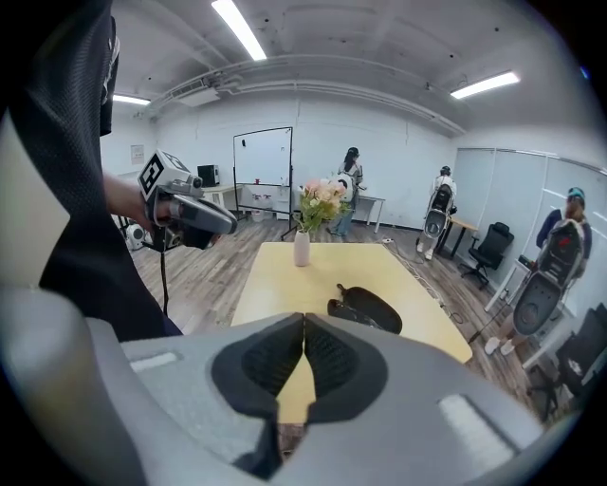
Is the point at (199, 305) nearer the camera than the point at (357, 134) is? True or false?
True
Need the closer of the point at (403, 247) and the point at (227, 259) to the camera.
point at (227, 259)
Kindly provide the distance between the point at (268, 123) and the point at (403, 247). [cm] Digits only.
387
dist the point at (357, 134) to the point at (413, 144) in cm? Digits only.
141
